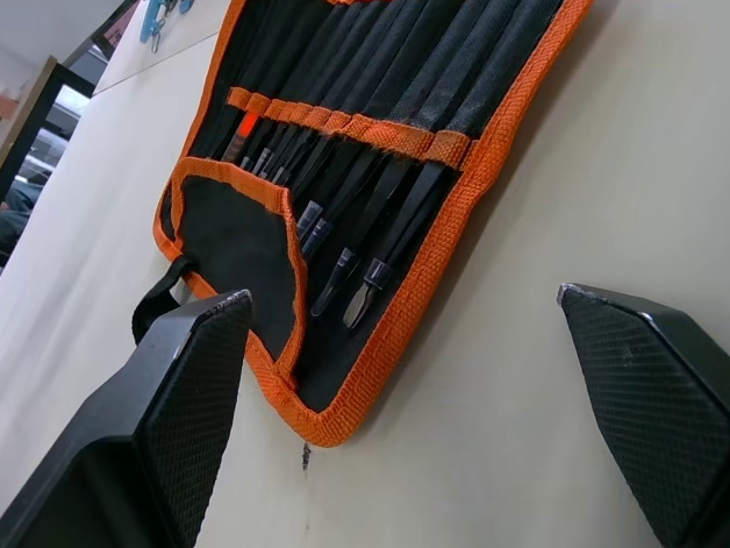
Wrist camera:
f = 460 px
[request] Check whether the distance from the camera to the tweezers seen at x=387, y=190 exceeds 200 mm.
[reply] No.
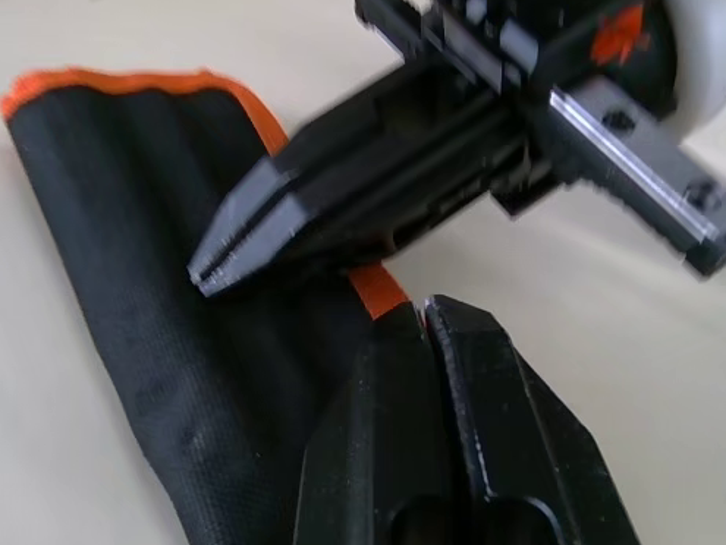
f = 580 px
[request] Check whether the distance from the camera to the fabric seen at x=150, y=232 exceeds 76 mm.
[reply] Yes.
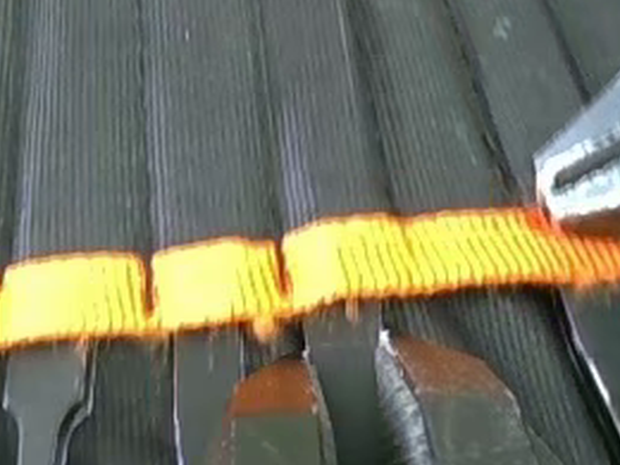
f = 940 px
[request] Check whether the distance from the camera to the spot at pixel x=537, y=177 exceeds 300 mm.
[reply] No.
